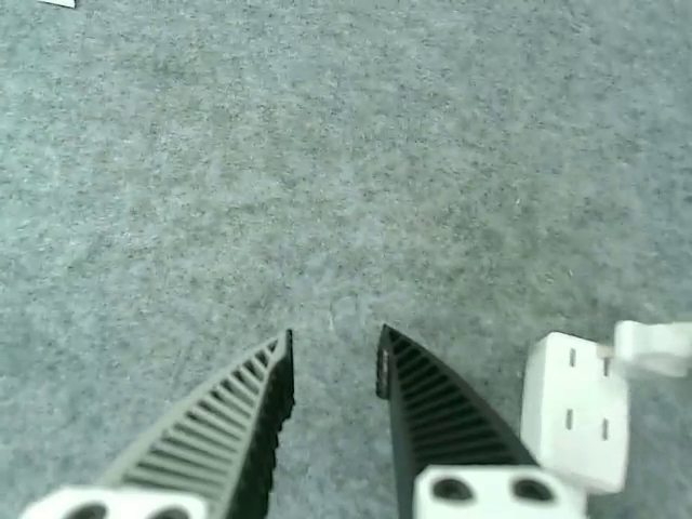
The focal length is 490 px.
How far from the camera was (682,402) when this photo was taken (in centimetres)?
18.7

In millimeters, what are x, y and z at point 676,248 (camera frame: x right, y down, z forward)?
(145, -5, 215)

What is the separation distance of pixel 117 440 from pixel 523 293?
163 millimetres

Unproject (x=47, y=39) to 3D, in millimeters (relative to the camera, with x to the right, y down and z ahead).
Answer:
(-146, -108, 239)

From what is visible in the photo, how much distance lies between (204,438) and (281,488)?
0.295 ft

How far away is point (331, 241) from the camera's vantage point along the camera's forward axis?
8.06 inches

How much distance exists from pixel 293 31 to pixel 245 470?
228mm

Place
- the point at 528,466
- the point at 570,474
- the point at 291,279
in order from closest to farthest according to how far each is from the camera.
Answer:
the point at 528,466 < the point at 570,474 < the point at 291,279

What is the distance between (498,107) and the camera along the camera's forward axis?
24.1cm

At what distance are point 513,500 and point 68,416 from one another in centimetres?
15.7

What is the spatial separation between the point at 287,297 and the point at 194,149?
3.24 inches

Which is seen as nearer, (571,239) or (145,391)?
(145,391)

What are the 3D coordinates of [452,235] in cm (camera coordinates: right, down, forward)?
(4.6, -1.1, 21.0)

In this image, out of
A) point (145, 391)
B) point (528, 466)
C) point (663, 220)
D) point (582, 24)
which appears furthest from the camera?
point (582, 24)

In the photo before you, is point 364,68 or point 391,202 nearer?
point 391,202

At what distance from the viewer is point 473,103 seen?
0.24 metres

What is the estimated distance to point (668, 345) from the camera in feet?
0.47

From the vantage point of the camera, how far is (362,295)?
0.20 meters

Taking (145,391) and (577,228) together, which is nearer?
(145,391)

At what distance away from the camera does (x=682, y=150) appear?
0.780 ft

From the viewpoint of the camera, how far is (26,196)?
0.668ft

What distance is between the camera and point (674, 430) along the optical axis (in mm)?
183

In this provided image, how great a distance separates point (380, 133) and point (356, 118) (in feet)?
0.04
